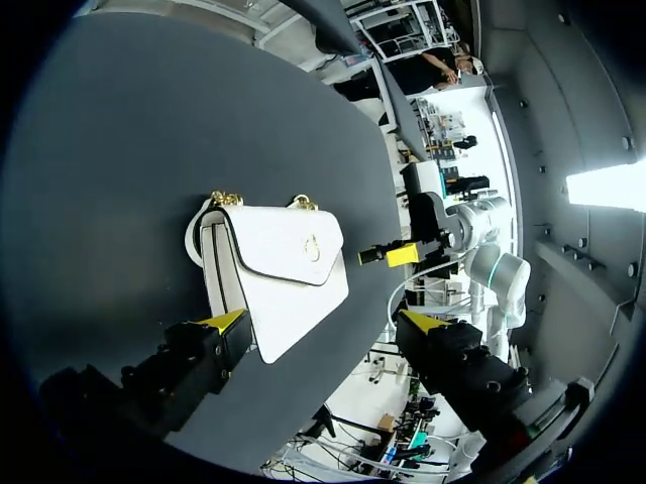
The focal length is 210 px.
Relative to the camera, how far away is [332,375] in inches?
14.60

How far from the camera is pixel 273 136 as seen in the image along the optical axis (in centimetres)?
28.9

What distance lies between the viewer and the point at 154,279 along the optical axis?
0.151m

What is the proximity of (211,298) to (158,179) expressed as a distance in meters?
0.127

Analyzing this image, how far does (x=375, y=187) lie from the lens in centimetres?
61.8

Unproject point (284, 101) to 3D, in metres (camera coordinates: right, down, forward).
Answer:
(-0.067, -0.240, 0.311)

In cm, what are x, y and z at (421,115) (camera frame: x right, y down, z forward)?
(261.0, -329.0, 452.6)

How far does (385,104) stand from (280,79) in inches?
49.84

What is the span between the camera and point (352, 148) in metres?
0.512

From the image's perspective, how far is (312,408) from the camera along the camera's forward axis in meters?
0.310

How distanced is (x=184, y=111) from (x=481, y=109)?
257.57 inches

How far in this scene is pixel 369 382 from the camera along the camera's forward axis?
2.464 m

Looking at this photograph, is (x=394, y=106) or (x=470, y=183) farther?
(x=470, y=183)

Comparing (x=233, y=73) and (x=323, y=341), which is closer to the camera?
(x=233, y=73)

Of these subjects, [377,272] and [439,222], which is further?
[377,272]

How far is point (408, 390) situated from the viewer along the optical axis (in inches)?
175.98

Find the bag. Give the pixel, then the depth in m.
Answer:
(274, 273), 0.172 m

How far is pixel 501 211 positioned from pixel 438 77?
2129mm
